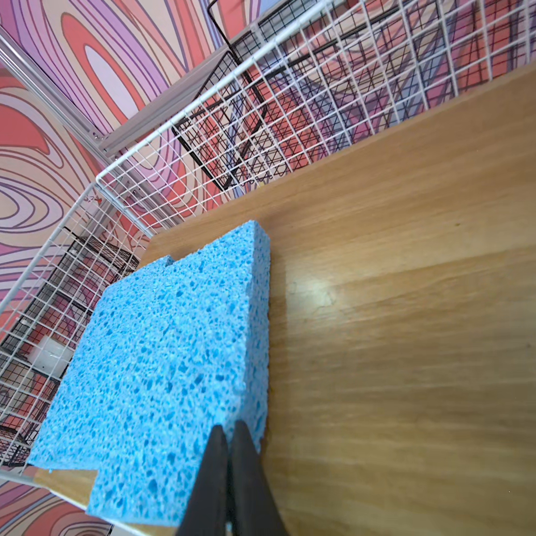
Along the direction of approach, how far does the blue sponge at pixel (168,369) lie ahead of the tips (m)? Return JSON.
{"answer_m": 0.037}
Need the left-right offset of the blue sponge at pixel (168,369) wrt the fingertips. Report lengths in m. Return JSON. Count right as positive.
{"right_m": -0.023}
